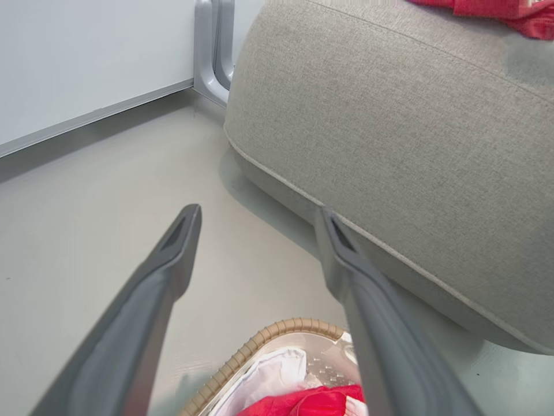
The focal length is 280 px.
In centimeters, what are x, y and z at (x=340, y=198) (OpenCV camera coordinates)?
(8.2, -1.3, 37.0)

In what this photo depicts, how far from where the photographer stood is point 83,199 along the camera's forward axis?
1.415 feet

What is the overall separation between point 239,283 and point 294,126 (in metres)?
0.236

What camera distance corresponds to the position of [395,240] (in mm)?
364

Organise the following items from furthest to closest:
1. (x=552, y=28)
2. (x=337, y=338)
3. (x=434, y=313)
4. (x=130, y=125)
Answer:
(x=130, y=125) → (x=434, y=313) → (x=552, y=28) → (x=337, y=338)

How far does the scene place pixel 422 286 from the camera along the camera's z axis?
39.2 centimetres

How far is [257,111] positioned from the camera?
0.368m

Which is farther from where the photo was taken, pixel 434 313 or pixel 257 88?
pixel 434 313

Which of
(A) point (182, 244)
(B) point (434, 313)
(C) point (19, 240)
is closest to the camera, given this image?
(A) point (182, 244)

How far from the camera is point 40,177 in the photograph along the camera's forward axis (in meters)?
0.434

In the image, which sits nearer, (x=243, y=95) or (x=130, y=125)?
(x=243, y=95)

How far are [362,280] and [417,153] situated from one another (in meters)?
0.255

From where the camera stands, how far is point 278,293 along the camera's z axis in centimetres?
42.5

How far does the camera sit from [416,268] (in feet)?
1.205

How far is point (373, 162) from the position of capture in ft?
1.045

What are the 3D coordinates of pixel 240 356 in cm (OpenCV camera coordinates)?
(-2.7, 11.5, 21.7)

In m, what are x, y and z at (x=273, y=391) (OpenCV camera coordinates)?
(-0.003, 0.172, 0.265)

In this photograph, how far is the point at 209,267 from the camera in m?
0.419

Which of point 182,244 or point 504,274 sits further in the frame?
point 504,274

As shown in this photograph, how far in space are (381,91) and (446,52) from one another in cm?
6.3

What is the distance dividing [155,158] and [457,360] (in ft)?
1.991

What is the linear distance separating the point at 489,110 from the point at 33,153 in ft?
2.174

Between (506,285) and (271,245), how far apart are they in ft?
0.985
